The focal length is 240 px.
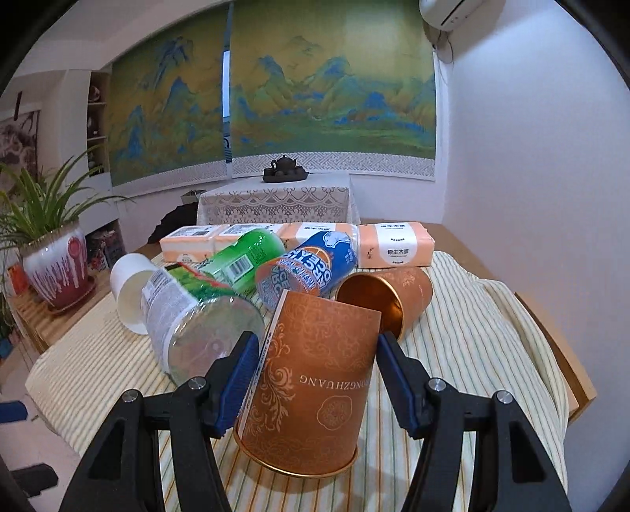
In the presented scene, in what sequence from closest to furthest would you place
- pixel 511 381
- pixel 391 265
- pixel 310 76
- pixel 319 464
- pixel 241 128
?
pixel 319 464 < pixel 511 381 < pixel 391 265 < pixel 310 76 < pixel 241 128

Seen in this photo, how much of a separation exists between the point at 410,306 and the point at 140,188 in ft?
7.90

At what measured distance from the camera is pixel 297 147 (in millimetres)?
1518

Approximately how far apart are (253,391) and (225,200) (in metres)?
1.09

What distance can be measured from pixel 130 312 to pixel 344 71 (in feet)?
5.76

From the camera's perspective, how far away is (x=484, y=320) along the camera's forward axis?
223 millimetres

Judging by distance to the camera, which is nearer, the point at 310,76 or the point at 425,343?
the point at 425,343

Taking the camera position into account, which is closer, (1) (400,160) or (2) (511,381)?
(2) (511,381)

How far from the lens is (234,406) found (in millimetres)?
77

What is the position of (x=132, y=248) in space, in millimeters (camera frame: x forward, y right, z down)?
(2043, -1956, -254)

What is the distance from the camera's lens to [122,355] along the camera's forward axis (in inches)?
7.35

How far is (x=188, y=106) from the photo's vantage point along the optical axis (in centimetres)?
136.7

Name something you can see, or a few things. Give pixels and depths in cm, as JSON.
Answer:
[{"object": "green bottle", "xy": [248, 252], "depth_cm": 27.4}, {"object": "green label", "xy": [196, 315], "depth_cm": 13.1}, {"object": "blue-and-orange can", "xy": [307, 268], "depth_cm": 23.3}]

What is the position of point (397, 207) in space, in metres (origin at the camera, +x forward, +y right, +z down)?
(1.635, 0.585, -0.465)

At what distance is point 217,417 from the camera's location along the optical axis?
0.06 metres

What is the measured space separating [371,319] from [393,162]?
1661 mm

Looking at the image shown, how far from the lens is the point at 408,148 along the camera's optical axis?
4.658ft

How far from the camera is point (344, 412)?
3.76 inches
